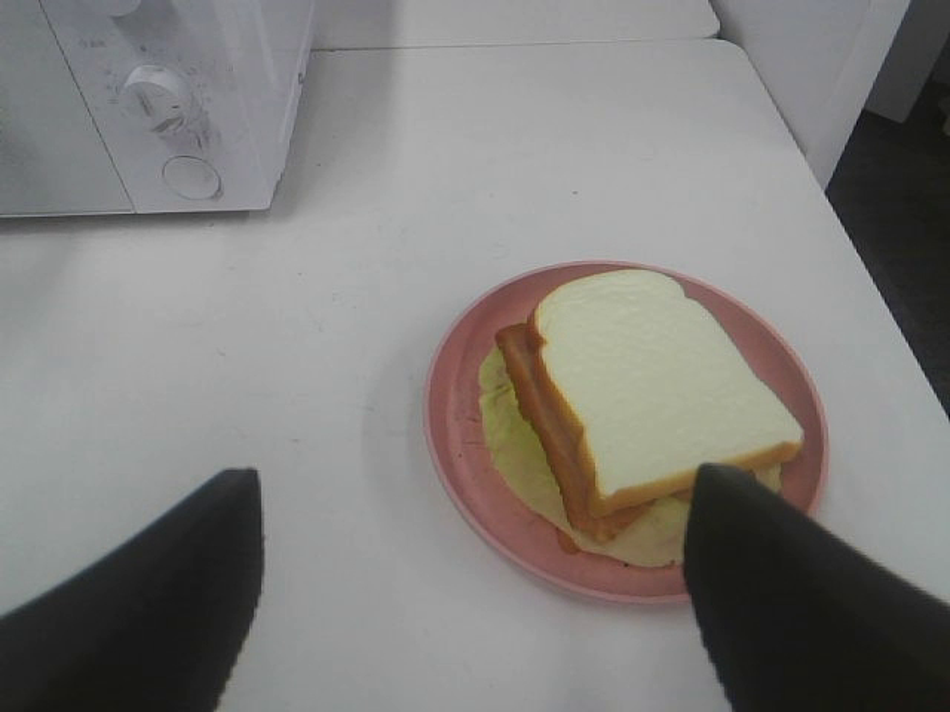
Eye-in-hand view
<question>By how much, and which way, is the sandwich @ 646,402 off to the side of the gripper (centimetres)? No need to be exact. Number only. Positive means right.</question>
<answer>+9</answer>
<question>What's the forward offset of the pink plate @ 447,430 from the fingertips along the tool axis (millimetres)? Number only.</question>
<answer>254</answer>
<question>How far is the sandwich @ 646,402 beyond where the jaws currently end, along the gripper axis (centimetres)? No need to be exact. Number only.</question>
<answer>22</answer>
